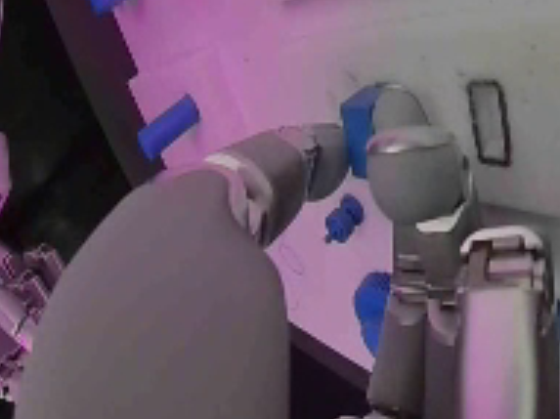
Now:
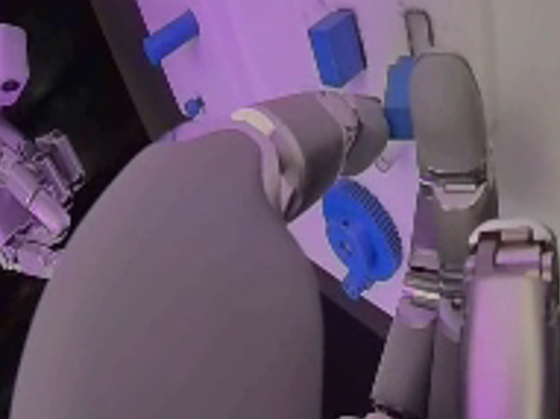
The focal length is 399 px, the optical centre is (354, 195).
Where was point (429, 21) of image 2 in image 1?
[501, 93]
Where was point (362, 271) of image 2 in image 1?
hidden
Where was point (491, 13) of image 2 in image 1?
out of view
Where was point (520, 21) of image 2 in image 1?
out of view
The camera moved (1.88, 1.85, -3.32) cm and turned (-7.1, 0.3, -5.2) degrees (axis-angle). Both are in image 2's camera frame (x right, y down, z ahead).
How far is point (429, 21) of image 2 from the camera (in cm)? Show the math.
Match in image 1: (501, 93)
Lens distortion: too large to triangulate
Estimated depth: about 14.7 cm
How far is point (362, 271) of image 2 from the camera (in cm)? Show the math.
Match in image 1: hidden, so can't triangulate
Estimated depth: about 25.7 cm
